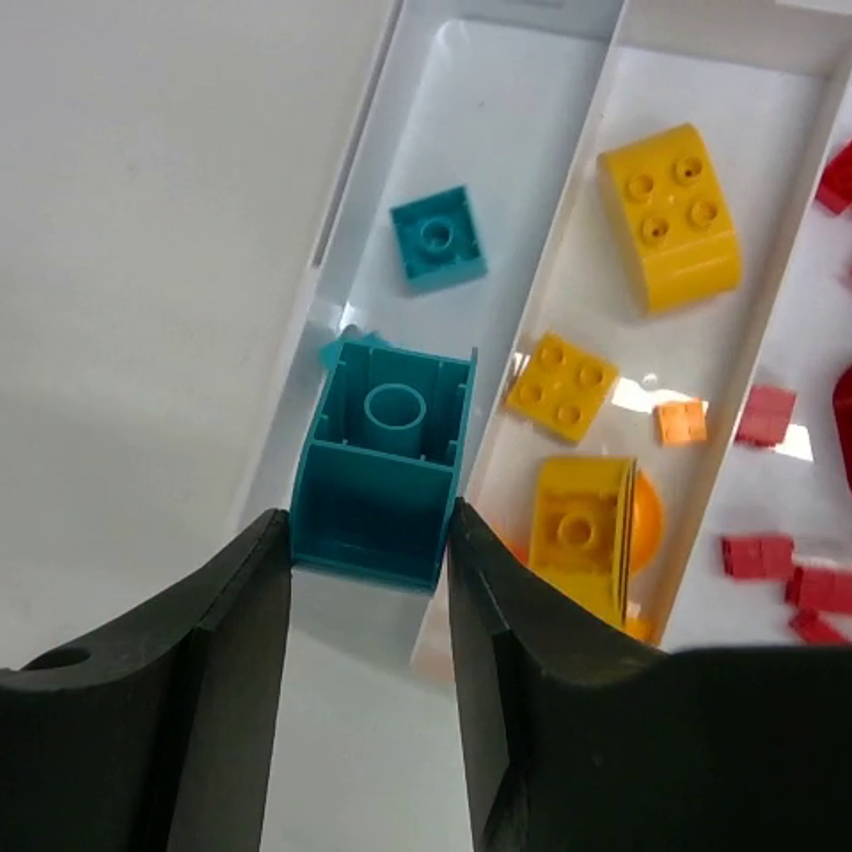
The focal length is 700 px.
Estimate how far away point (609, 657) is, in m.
0.071
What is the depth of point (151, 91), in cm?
33.9
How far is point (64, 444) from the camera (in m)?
0.345
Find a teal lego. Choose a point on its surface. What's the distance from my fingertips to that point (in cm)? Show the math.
Where the fingertips would meet: pixel (371, 522), depth ≈ 14.9 cm
Teal lego: pixel (380, 465), depth ≈ 14.2 cm
Ahead = object depth − fingertip depth = 14.2 − 14.9 = -0.7 cm
Right of the fingertips ≈ 0.2 cm
Down from the fingertips ≈ -1.2 cm
Total distance = √(ahead² + right² + down²) = √((-0.7)² + 0.2² + (-1.2)²) = 1.4 cm
